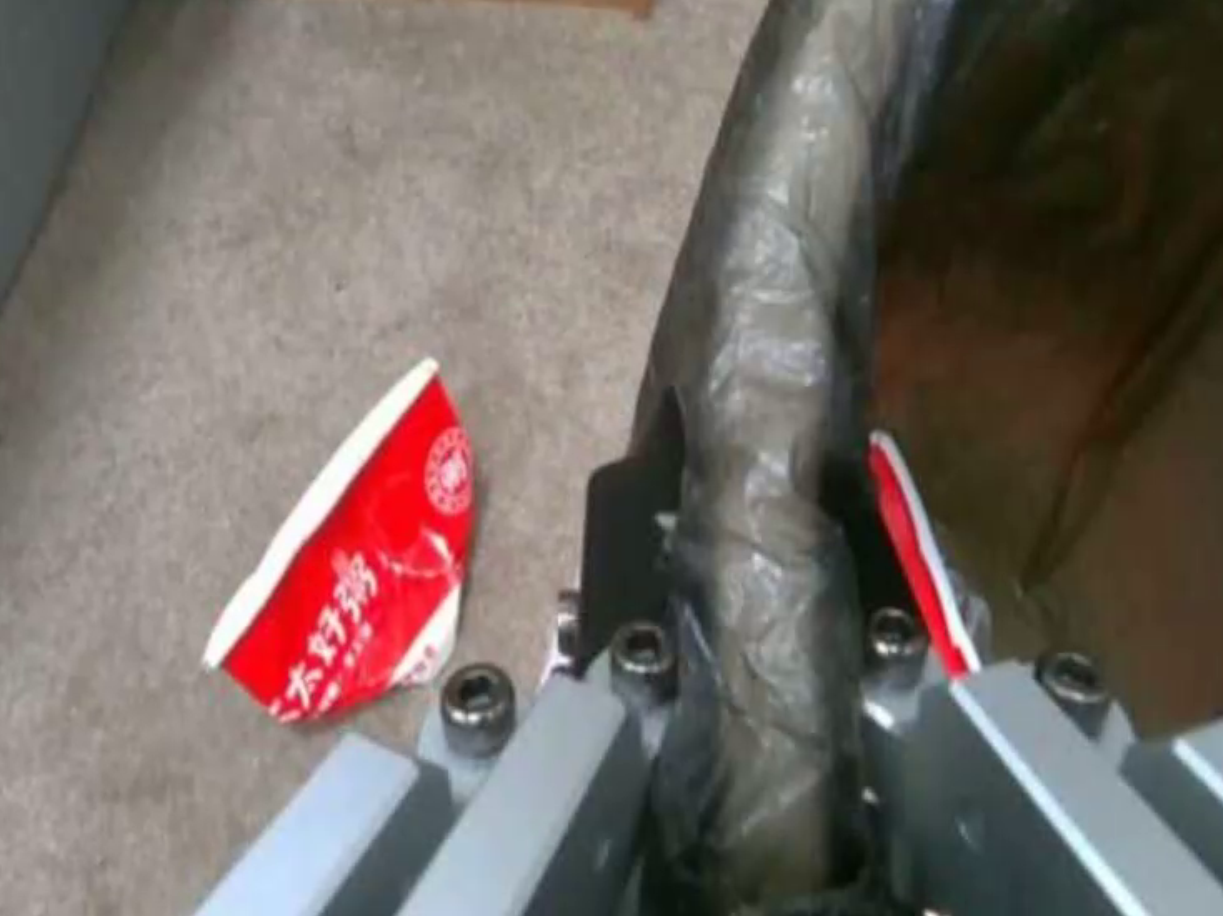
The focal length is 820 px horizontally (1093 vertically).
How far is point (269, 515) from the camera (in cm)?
51.4
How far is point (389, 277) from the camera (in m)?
0.616
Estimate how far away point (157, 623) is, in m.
0.476
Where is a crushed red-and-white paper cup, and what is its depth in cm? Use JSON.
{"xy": [344, 617], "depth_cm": 44.1}
